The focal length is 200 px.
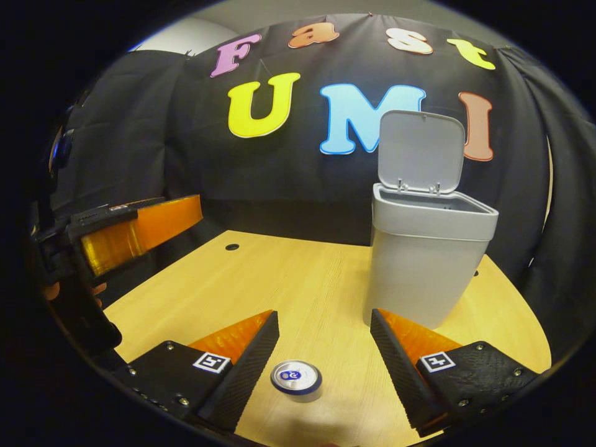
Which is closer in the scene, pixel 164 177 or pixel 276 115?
pixel 276 115

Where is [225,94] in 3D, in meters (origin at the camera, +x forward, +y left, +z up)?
(0.604, 0.327, 0.602)

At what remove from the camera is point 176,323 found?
308 mm

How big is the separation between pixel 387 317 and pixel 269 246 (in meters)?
0.57

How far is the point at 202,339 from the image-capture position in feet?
0.29

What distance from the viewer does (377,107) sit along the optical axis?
0.48m

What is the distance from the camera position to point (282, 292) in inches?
16.71

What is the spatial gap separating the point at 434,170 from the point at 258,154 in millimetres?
572

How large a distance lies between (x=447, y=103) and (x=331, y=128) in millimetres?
424

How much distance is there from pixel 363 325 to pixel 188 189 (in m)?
0.92

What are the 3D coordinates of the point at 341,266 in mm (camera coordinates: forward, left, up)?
(523, -120, -134)

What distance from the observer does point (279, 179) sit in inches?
26.99

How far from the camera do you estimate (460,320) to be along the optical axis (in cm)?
25.6

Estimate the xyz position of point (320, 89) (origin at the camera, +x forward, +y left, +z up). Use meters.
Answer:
(0.517, -0.052, 0.514)

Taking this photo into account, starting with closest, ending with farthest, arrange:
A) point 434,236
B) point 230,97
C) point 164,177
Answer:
point 434,236 → point 230,97 → point 164,177

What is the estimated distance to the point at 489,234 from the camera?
0.548 feet

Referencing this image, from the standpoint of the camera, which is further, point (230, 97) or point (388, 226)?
point (230, 97)

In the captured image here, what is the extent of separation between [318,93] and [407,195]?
48.7cm

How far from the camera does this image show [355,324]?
31.1 centimetres

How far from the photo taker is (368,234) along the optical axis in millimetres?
659

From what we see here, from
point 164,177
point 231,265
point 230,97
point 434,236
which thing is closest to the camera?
point 434,236

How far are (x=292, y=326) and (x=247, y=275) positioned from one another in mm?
219

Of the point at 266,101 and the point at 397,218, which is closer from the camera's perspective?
the point at 397,218
